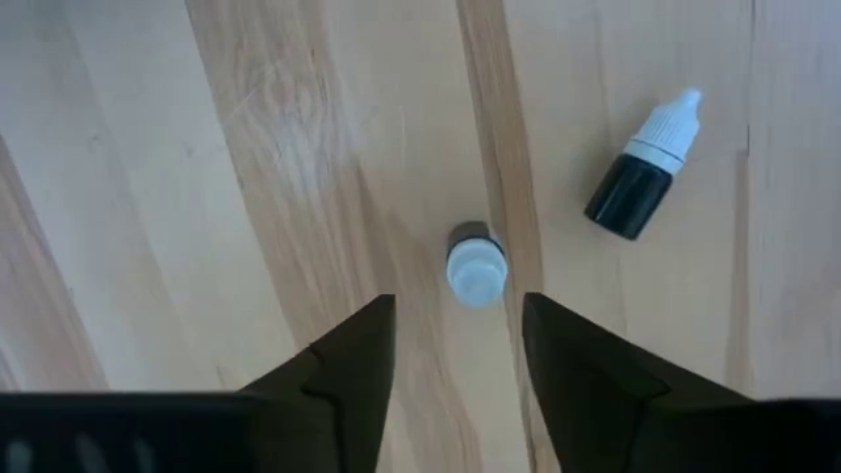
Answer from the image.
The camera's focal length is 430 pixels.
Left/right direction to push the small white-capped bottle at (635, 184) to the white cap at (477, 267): left.
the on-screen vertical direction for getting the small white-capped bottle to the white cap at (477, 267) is down
